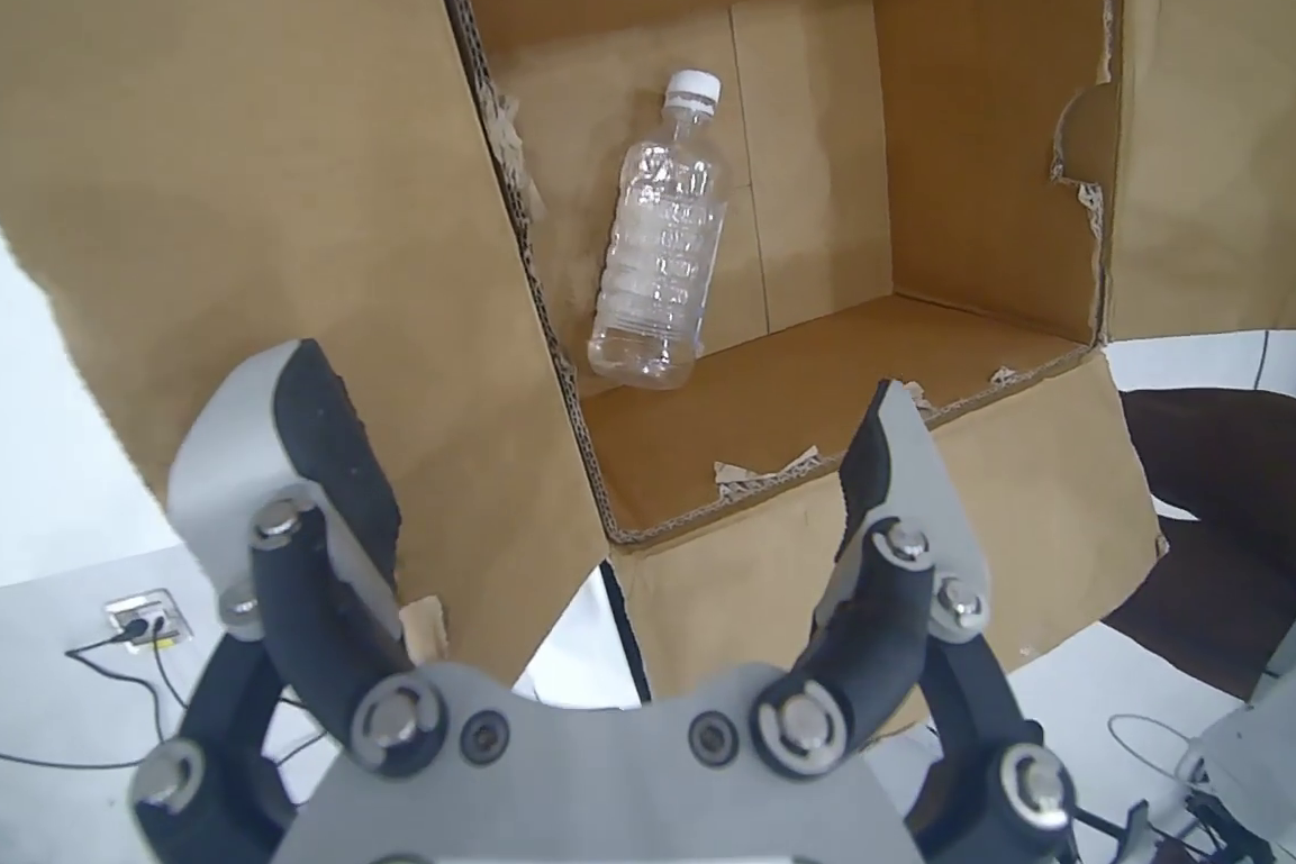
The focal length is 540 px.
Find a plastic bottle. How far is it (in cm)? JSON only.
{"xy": [671, 179], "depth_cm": 31.0}
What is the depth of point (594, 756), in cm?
5.8
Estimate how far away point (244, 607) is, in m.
0.084
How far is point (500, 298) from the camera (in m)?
0.181
